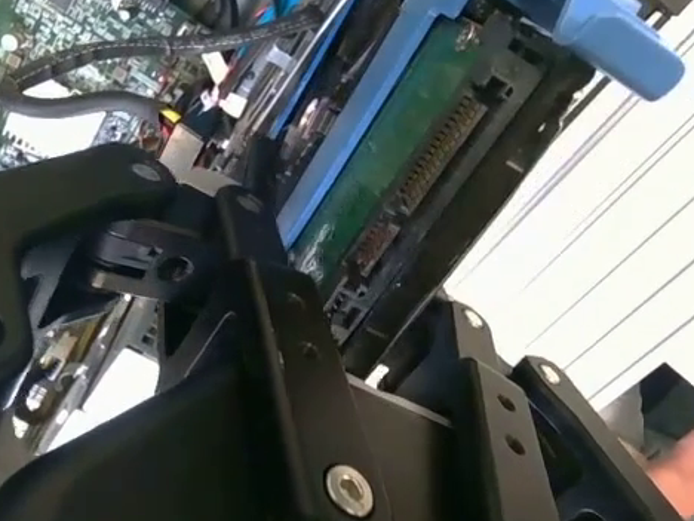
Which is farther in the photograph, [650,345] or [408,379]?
[650,345]

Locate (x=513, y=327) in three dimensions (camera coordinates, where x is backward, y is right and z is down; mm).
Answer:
(-431, 119, 47)

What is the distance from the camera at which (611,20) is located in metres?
0.099

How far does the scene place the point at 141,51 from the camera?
0.181 metres

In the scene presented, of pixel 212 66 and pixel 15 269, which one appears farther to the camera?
pixel 212 66

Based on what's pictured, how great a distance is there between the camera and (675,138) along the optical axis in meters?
0.354

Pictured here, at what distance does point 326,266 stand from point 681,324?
1.252 ft

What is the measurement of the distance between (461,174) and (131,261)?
66mm

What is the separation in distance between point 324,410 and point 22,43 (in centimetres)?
30.9

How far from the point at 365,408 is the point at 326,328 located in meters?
0.013

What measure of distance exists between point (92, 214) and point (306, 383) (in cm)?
4.4

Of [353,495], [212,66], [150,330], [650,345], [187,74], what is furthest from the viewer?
[650,345]

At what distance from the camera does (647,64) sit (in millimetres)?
102

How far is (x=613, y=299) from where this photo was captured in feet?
1.370

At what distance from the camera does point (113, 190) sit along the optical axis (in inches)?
3.82

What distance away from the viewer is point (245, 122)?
257 millimetres

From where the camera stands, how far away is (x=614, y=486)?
0.324 ft

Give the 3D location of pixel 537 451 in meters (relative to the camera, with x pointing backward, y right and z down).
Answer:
(-0.093, 0.029, 0.029)

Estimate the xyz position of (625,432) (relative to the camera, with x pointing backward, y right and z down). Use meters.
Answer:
(-0.773, 0.350, 0.216)

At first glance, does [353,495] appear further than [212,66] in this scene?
No

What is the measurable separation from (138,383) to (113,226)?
0.508 ft

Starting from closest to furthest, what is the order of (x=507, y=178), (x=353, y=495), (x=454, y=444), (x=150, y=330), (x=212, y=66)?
(x=353, y=495)
(x=454, y=444)
(x=507, y=178)
(x=150, y=330)
(x=212, y=66)

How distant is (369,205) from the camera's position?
5.22 inches
